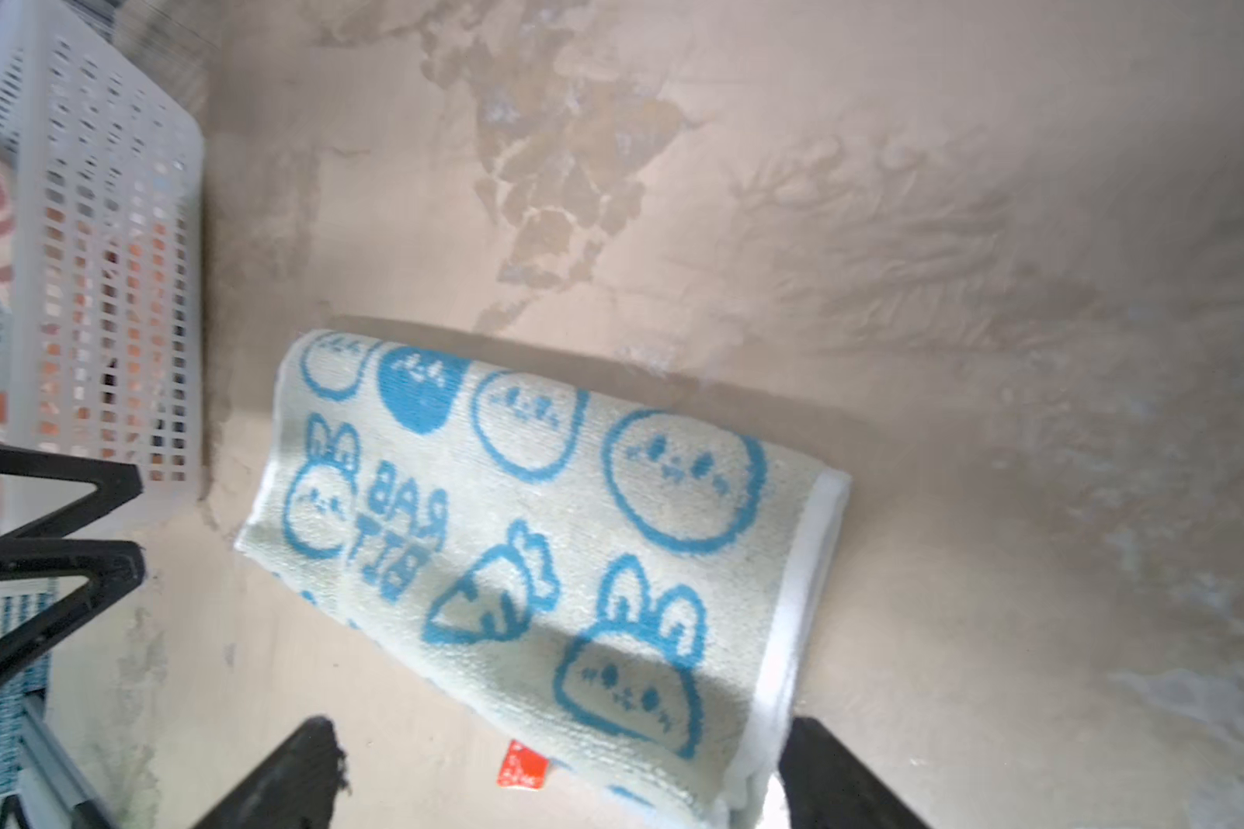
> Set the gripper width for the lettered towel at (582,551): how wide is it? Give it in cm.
10.9cm
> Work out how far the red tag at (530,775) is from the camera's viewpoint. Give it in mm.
201mm
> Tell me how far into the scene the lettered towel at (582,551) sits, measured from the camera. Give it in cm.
18.1cm
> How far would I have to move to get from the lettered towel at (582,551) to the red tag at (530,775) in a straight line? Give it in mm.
88mm
